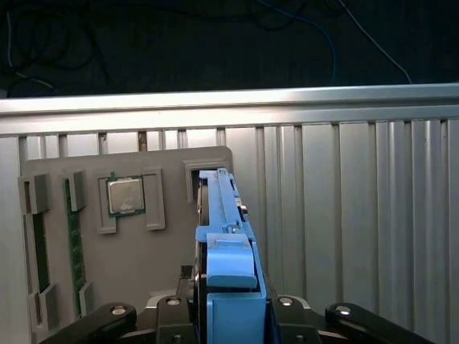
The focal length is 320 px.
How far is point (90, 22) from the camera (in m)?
1.140
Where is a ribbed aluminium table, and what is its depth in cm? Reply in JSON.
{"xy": [350, 198], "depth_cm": 33.6}
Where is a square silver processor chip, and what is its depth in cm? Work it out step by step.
Pixel: (125, 197)
Edge pixels: (124, 178), (127, 213)
Span in pixels = sqrt((127 - 124)^2 + (213 - 178)^2) = 35 px
Physical span ≈ 3.4 cm
Distance from the camera = focal length * physical span / span in pixels = 320 * 3.4 / 35 = 31.1 cm
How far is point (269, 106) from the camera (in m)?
0.329
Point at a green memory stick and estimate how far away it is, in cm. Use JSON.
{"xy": [75, 235], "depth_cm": 30.1}
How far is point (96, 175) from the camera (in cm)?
31.2
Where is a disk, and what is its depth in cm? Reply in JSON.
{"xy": [223, 206], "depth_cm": 17.0}
